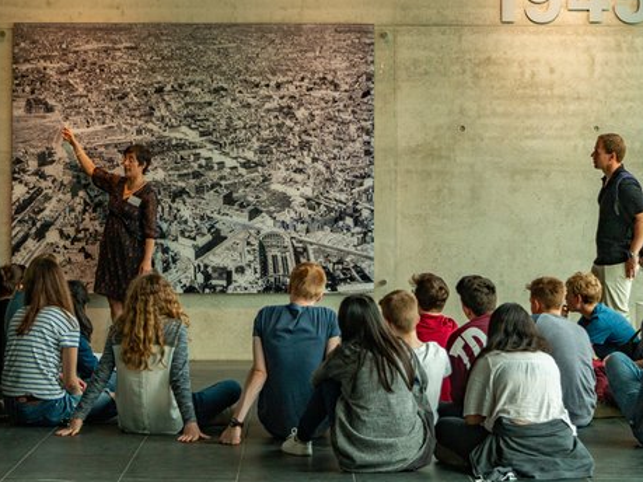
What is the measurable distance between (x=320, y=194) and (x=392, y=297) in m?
3.63

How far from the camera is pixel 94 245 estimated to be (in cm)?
941

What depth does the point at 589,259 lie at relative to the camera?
31.4 ft

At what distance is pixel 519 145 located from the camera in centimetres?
954

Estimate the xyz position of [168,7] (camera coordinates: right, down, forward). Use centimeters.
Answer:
(-121, -185, 942)

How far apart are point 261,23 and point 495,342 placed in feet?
15.4

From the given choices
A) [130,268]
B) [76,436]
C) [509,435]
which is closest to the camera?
[509,435]

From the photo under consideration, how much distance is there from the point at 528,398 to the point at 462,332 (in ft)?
2.81

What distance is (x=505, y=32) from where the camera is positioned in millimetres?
9522

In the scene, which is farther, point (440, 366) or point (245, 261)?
point (245, 261)

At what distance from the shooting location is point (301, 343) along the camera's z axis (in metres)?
6.22

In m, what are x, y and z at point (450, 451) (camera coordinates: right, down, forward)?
(0.62, 1.01, 5.70)

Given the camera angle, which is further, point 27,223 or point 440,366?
point 27,223

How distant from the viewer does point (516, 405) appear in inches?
213

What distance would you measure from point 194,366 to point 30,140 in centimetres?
220

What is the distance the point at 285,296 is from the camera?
31.3 feet

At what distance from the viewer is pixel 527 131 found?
31.3 ft

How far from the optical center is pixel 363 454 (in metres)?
5.50

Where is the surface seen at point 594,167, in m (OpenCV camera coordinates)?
(2.03, -0.55, 8.82)

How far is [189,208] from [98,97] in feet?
3.69

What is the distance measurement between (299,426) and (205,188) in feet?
12.5

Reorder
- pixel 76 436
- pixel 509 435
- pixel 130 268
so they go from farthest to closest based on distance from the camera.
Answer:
pixel 130 268, pixel 76 436, pixel 509 435
